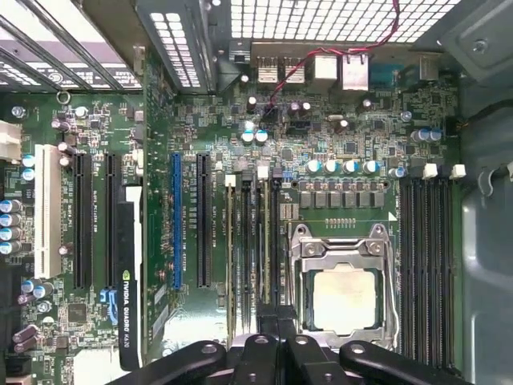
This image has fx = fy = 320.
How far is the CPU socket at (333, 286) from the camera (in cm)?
22.8
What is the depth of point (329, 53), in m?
0.196
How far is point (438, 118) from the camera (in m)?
0.231
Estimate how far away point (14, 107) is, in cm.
21.3
